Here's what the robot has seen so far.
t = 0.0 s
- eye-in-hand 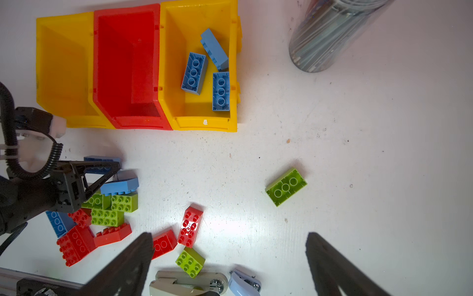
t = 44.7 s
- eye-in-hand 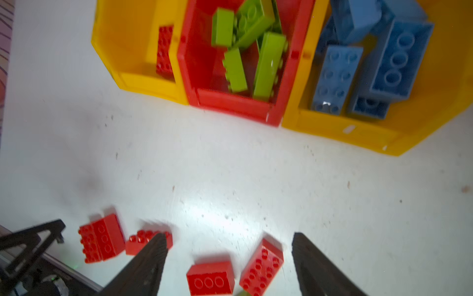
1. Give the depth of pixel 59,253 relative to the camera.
approx. 0.34 m
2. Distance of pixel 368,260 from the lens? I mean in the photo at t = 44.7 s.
approx. 0.20 m
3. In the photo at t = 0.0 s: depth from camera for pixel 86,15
approx. 0.28 m
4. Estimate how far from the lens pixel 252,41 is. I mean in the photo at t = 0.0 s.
approx. 0.31 m
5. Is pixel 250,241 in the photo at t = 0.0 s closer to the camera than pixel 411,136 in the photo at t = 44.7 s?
no
